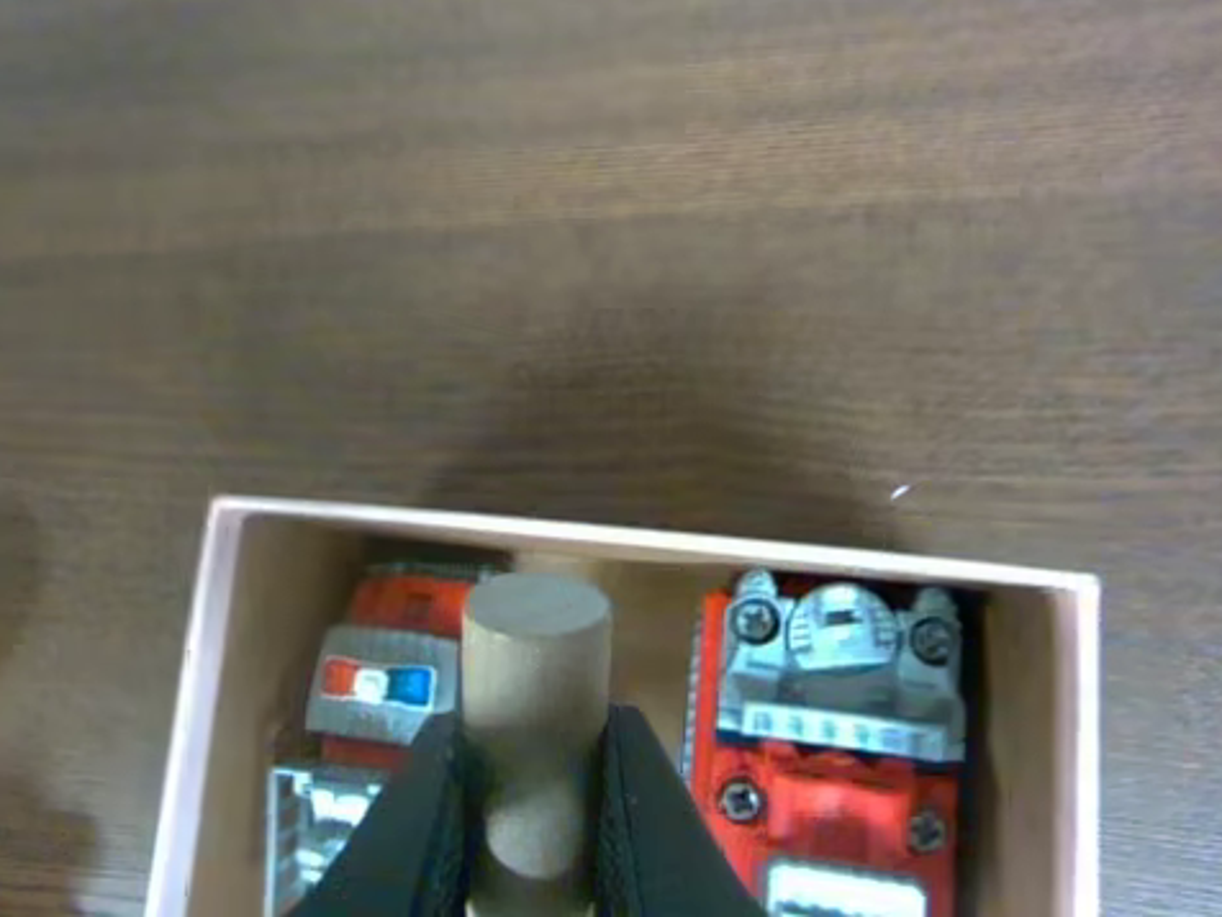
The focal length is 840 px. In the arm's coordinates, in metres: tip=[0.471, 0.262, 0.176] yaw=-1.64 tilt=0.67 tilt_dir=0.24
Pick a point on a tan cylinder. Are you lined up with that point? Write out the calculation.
Tan cylinder: pixel (537, 674)
Going straight down, the gripper lands at: (506, 757)
Gap right in the image ≈ 0.007 m
Gap up in the image ≈ 0.010 m
Image right, in the arm's axes = (cos(yaw), sin(yaw)) = (cos(-1.64), sin(-1.64)) = (-0.069, -0.998)
Image up, in the arm's axes = (-sin(yaw), cos(yaw)) = (0.998, -0.069)
Move = gap right × image right + gap up × image up = 0.007 × (-0.069, -0.998) + 0.010 × (0.998, -0.069) = (0.009, -0.008) m
New position = tip + move = (0.471, 0.262) + (0.009, -0.008) = (0.480, 0.254) m
Length of the move = √(0.009² + (-0.008)²) = 0.012 m
Lined up (within 0.02 m)? 0.012 < 0.02, so yes
